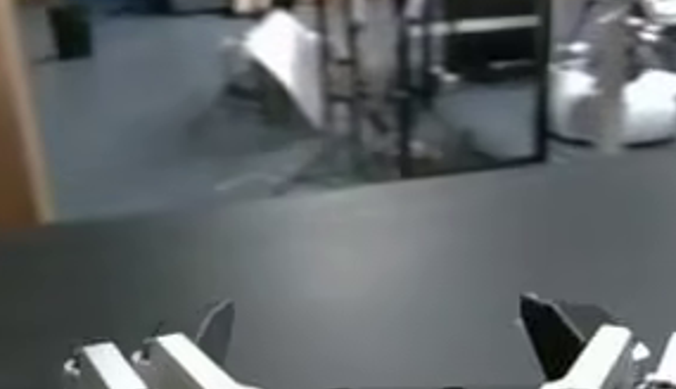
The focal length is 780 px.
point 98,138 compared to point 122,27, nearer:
Point 98,138.
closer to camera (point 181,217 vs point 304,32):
Point 181,217.
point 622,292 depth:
0.50 meters.
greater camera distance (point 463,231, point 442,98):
Point 442,98.
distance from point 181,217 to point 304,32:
3.04 meters.
